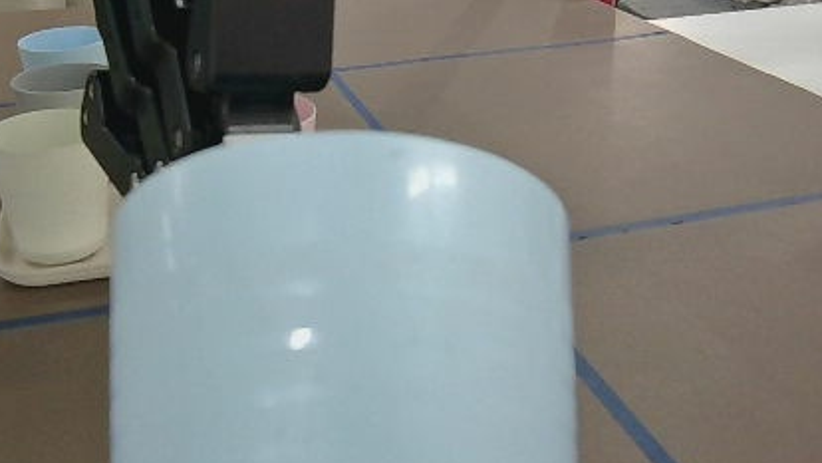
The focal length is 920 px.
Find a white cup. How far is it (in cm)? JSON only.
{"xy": [342, 344], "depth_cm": 12.9}
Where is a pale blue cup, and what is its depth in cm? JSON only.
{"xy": [64, 44], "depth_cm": 77.3}
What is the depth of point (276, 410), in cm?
12.7
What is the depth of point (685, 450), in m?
0.411
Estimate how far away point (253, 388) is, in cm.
12.9
